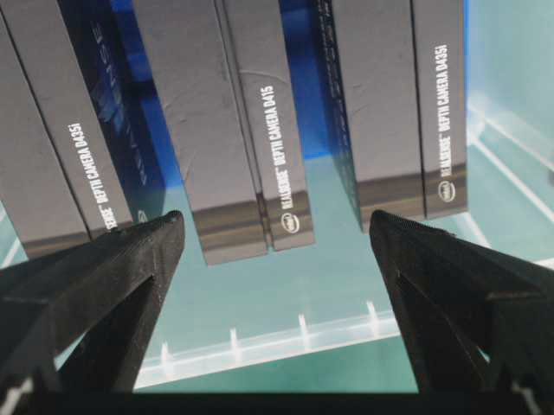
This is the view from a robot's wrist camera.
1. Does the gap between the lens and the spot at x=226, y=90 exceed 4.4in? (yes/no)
yes
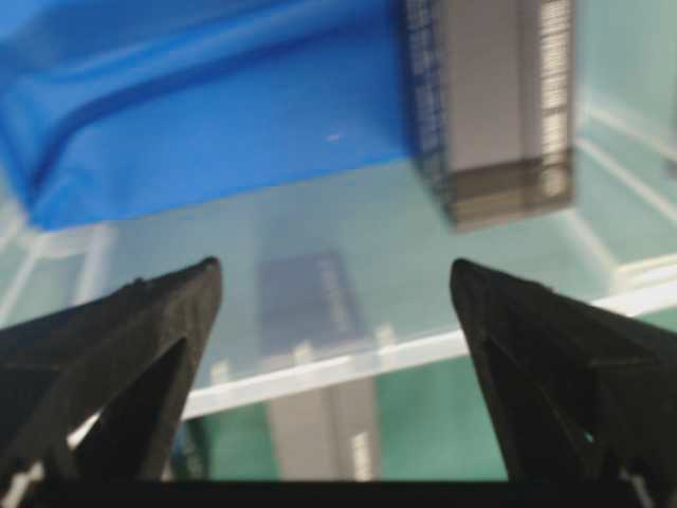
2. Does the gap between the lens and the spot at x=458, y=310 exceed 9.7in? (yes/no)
no
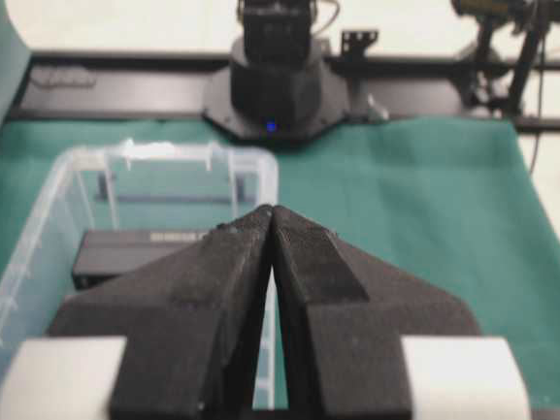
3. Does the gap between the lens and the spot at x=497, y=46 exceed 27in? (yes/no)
yes
